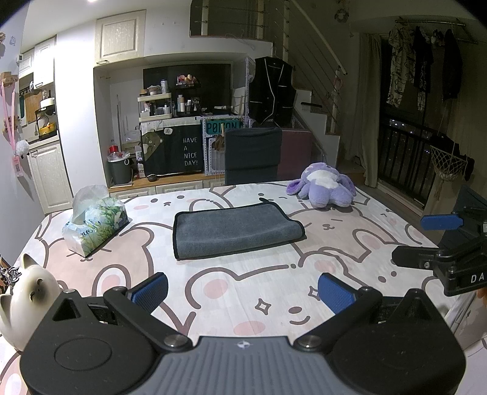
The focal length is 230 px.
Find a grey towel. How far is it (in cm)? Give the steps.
Pixel: (234, 230)
Edges: (172, 239), (291, 219)
Span in the image = sqrt((291 - 172)^2 + (239 - 219)^2) = 121 px
True span ≈ 30.2 cm
Depth = focal length * true span / span in the image = 230 * 30.2 / 121 = 57.4 cm
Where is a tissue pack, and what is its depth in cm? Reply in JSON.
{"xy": [94, 223], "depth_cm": 45.6}
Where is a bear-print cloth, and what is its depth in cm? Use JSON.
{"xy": [243, 282], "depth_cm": 41.4}
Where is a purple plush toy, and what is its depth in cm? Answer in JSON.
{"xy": [322, 185], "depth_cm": 66.2}
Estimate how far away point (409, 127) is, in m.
2.091
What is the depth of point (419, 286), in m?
0.379
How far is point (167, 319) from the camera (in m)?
0.335
